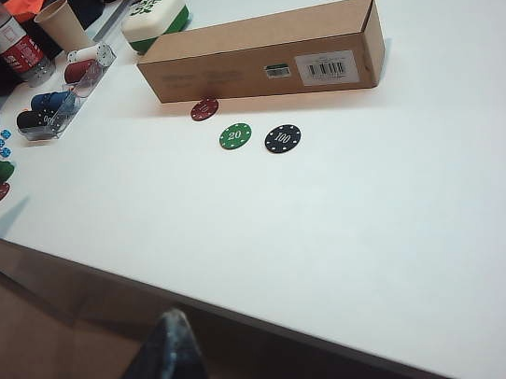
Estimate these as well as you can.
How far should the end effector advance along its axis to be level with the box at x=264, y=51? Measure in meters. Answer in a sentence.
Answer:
Along the tool axis, the box at x=264, y=51 sits beyond the tool tip by 0.384 meters.
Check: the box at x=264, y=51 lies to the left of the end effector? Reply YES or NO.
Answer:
NO
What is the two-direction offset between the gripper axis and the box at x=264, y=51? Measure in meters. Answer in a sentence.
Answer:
It's 0.057 meters right and 0.063 meters down in the gripper's frame.
